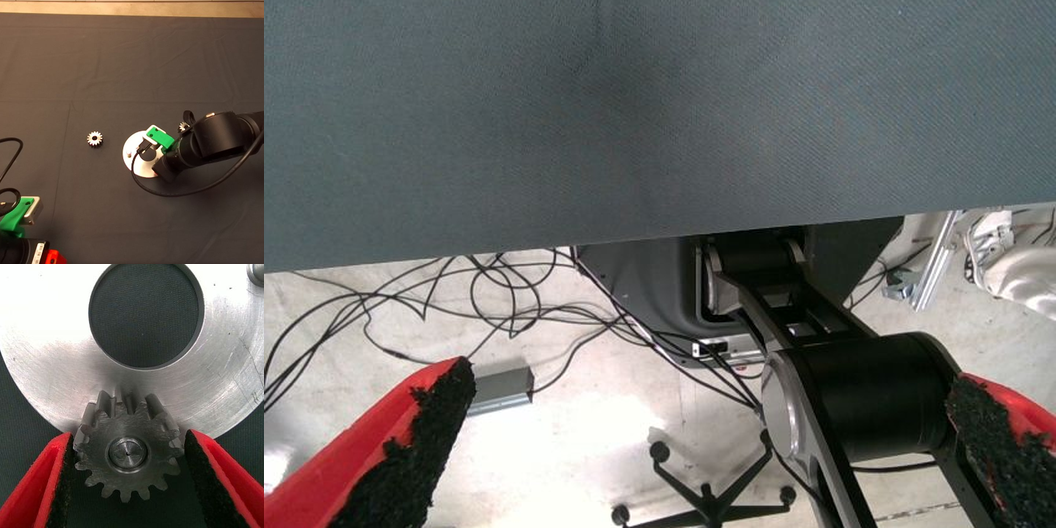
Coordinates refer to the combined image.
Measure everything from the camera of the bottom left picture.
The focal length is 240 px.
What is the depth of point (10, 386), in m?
0.12
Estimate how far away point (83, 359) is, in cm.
11.1
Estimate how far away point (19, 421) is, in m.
0.12
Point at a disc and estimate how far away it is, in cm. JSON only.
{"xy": [46, 373], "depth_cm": 11.2}
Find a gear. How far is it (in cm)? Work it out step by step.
Pixel: (127, 454)
Opposite edges: (75, 443), (183, 451)
Size in pixels = √((183 − 75)² + (451 − 443)²) = 108 px
Real size ≈ 3.9 cm
Distance from the camera = focal length × real size ÷ size in pixels = 240 × 3.9 ÷ 108 = 8.7 cm
